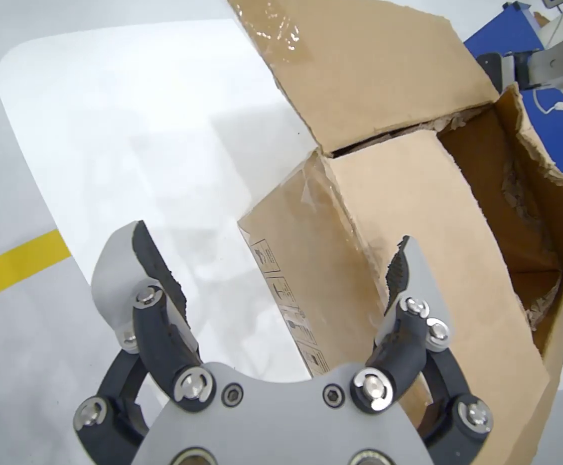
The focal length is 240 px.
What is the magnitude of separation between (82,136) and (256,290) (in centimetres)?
22.8

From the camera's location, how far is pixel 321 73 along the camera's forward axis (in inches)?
5.55

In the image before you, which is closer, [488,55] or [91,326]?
[488,55]

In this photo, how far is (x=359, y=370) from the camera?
0.198 feet

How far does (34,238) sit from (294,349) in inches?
34.50

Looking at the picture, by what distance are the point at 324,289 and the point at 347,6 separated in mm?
214

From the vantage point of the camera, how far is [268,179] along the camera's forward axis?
29.4 centimetres

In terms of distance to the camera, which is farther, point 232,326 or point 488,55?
point 488,55

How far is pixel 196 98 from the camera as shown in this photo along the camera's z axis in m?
0.275

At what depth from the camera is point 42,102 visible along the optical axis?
0.206 meters

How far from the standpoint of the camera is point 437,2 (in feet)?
7.327

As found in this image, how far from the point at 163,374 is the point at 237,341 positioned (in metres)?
0.192

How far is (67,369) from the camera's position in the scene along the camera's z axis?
654mm

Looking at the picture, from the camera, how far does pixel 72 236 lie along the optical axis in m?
0.198

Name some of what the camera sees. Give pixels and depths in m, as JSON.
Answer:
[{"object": "box", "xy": [422, 198], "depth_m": 0.162}]

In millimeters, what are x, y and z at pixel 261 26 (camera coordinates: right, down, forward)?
(-12, -116, 129)

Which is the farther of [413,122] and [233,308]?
[233,308]

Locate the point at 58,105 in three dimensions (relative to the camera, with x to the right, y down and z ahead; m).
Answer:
(-0.213, -0.121, 0.212)
